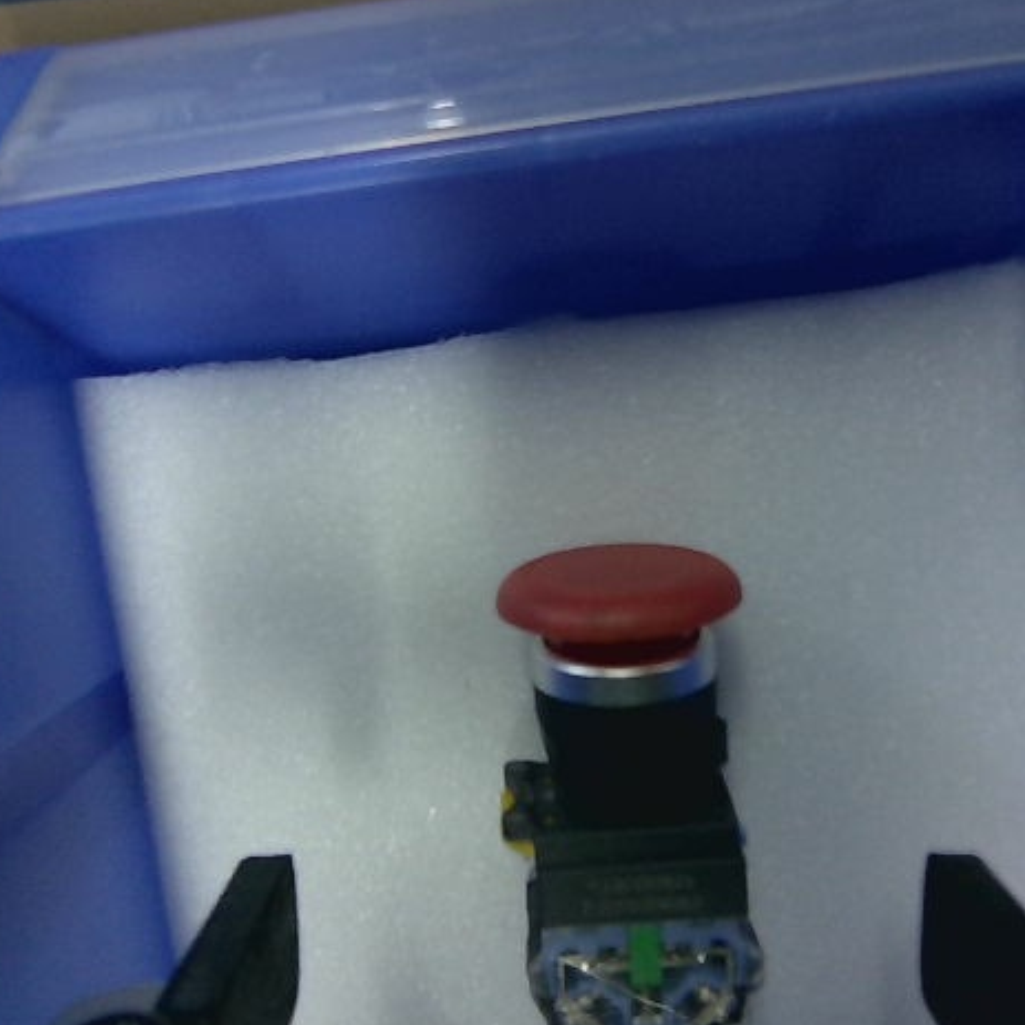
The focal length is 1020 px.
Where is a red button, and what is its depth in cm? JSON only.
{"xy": [618, 592], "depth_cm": 16.7}
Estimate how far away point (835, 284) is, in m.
0.184
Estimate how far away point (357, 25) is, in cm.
16.4
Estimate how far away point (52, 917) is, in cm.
17.1
